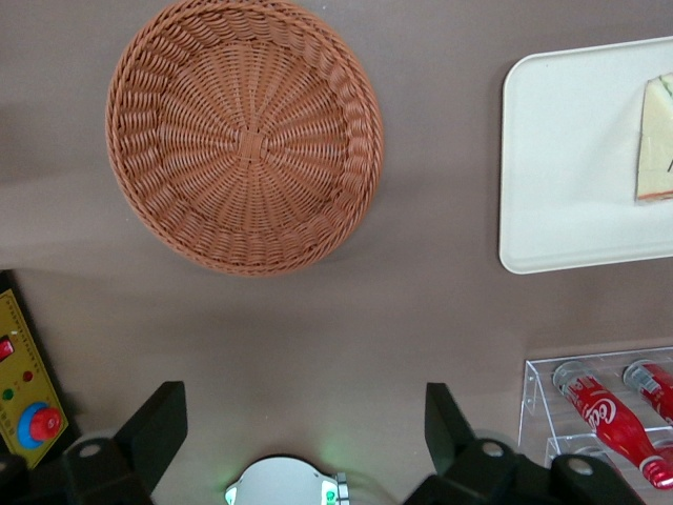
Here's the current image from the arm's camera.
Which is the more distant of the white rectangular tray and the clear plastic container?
clear plastic container
